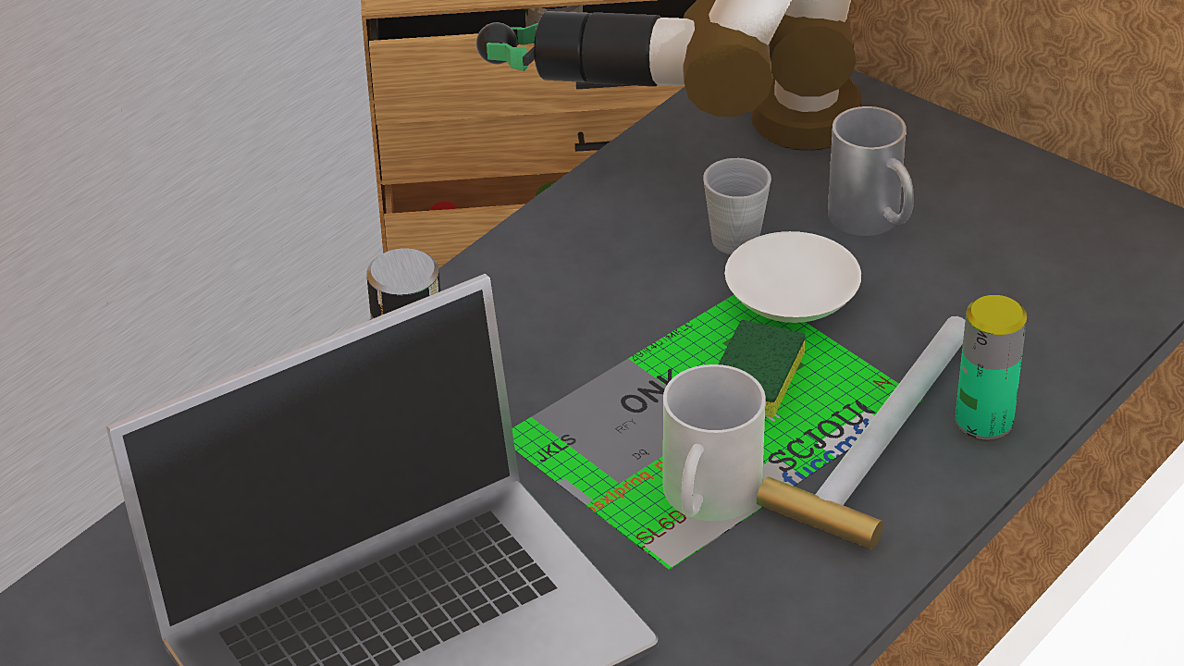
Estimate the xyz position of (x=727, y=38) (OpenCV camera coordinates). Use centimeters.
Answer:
(13.3, -28.9, 242.5)

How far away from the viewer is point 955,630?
3088mm

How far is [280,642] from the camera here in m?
2.049

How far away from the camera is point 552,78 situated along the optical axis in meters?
2.527

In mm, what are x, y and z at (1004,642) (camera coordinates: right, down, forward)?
(252, 189, 1511)

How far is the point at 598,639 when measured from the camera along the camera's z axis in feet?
6.715

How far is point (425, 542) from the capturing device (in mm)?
2135

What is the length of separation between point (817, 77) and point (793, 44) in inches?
1.89

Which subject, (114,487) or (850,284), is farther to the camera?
(114,487)

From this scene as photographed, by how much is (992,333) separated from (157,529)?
0.734m

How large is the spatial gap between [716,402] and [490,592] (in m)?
0.271

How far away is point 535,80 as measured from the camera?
10.681ft

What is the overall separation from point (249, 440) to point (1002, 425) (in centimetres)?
68.2

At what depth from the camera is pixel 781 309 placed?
7.802 ft

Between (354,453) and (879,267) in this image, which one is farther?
(879,267)

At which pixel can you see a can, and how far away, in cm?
(990, 367), 217.9 cm

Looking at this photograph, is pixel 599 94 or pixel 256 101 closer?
pixel 599 94

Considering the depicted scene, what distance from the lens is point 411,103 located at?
3260 mm
